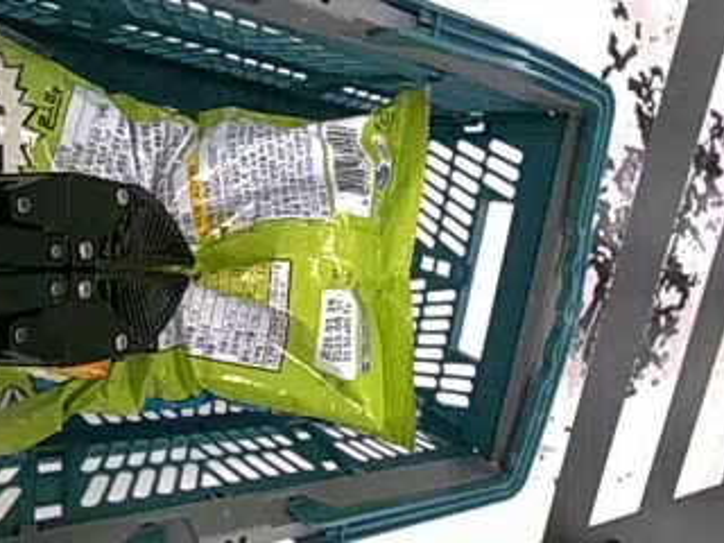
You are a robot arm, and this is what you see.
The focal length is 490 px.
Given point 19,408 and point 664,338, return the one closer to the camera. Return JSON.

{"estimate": "point 19,408"}

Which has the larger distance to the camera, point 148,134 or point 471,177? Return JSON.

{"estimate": "point 471,177"}

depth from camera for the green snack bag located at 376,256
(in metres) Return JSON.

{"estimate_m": 0.237}

